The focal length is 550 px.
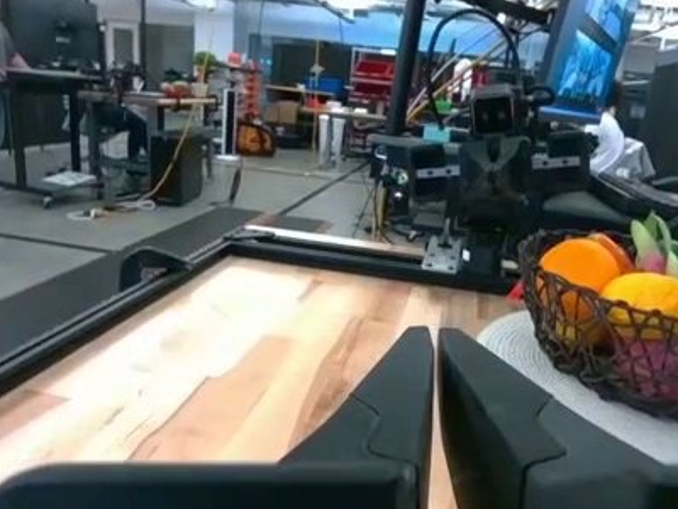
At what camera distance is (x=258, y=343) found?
1.556ft

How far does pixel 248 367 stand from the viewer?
1.439 ft

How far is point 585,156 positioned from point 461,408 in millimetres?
534

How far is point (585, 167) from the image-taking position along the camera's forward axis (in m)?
0.547

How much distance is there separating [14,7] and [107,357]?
14.517ft

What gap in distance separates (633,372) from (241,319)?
13.13 inches

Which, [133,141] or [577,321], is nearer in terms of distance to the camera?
[577,321]

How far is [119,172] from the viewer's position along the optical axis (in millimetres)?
4003

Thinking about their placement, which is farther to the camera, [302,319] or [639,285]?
[302,319]

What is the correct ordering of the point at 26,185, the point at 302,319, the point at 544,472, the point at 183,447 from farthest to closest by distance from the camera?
the point at 26,185 > the point at 302,319 > the point at 183,447 > the point at 544,472

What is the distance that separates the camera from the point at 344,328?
50.9 centimetres

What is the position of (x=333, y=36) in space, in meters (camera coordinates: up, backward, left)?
(1.993, -5.036, 0.046)

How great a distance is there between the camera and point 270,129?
16.770 ft

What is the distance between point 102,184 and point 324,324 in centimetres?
366.8

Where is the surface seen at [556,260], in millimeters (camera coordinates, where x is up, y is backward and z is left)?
(-5, -468, -192)

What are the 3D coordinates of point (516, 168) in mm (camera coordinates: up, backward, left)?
(87, -545, -180)

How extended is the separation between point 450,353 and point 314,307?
46.6 cm

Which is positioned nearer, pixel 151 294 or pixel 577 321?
pixel 577 321

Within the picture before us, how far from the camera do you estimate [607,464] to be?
2.16 inches

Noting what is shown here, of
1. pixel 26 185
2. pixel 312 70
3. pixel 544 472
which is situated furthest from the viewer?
pixel 312 70

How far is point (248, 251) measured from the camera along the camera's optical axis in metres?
0.687

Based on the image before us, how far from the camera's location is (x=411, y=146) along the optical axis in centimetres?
59.7

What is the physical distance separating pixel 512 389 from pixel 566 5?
2.739ft
